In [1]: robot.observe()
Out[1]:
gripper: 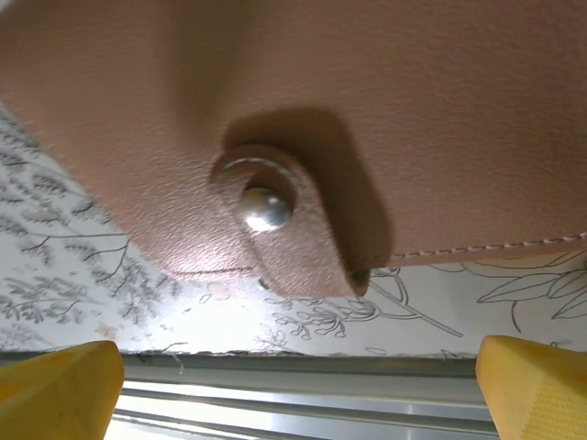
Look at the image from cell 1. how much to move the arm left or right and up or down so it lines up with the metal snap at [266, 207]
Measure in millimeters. Left by 7 millimeters; up by 46 millimeters.
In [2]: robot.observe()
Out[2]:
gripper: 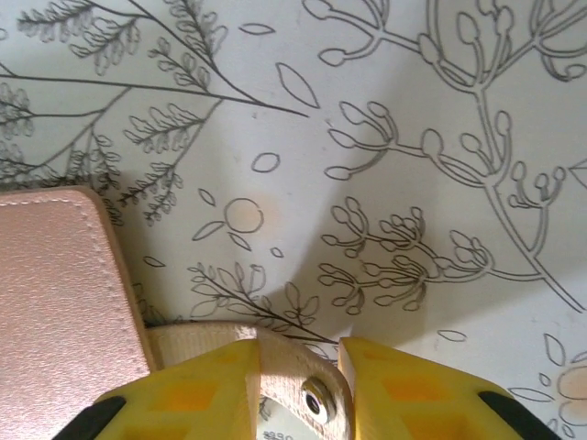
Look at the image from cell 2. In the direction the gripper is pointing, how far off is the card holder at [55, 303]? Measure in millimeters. 13 millimeters.
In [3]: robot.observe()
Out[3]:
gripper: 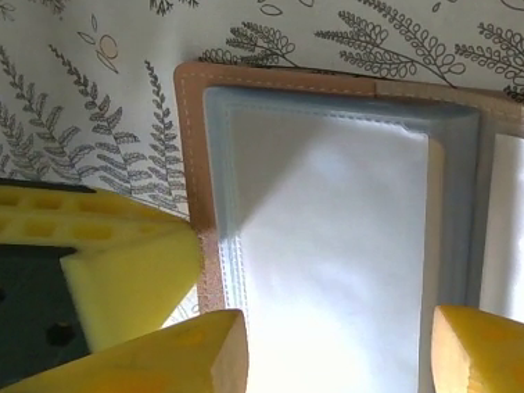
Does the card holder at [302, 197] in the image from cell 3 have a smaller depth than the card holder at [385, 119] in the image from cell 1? No.
